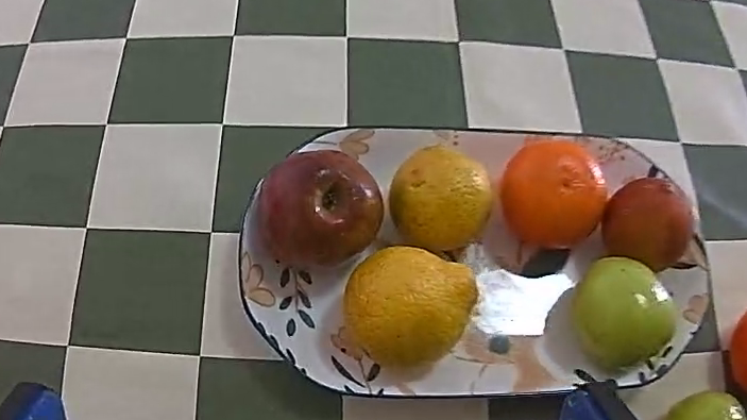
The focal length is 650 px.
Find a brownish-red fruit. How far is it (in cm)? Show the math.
Pixel: (323, 206)
Edges: (258, 207), (384, 207)
Apparent size = 384 - 258 = 126 px
Physical size: about 6.2 cm
Depth = focal length * physical size / apparent size = 650 * 6.2 / 126 = 32.0 cm
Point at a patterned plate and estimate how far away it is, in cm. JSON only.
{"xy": [518, 341], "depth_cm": 33.8}
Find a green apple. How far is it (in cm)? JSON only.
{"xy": [624, 313], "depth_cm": 29.6}
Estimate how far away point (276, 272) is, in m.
0.350
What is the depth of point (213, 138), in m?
0.407
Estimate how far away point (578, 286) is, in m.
0.320
